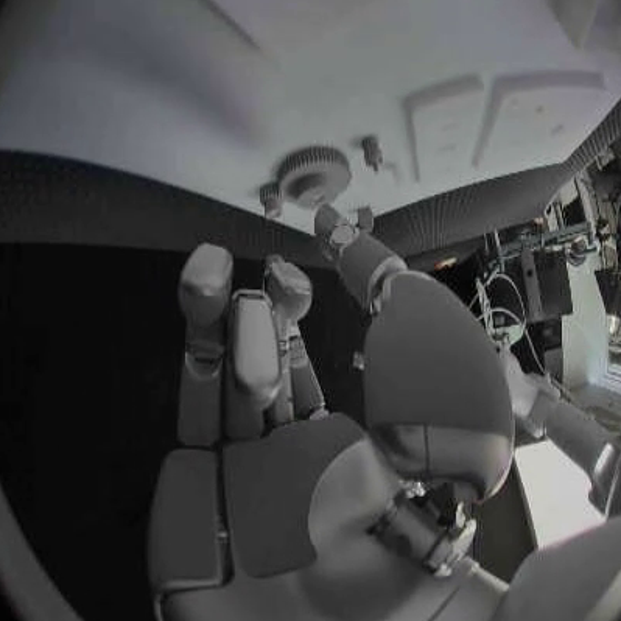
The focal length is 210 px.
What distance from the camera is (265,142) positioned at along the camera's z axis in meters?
0.121

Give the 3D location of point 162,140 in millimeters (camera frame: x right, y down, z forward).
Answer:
(-92, -80, 93)

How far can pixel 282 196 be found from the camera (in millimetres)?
166

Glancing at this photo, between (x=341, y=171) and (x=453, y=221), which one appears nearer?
(x=341, y=171)

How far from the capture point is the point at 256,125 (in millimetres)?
106

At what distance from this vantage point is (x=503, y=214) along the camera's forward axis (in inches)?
12.74

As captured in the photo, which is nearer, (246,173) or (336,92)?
(336,92)

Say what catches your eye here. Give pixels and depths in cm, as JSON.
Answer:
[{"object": "gear", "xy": [312, 170], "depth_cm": 14.0}]

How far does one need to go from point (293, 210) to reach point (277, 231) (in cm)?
6.2

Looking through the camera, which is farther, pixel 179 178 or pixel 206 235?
pixel 206 235

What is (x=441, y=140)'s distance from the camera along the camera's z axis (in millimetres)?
121

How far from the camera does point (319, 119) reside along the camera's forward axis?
109mm

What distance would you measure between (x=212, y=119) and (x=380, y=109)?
3.99 inches

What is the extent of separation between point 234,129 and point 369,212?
0.180m

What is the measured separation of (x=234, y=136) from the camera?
0.109 m

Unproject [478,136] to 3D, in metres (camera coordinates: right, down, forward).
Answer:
(0.135, -0.113, 0.112)

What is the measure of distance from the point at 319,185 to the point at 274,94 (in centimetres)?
6.9

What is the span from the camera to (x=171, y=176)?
12.5 centimetres
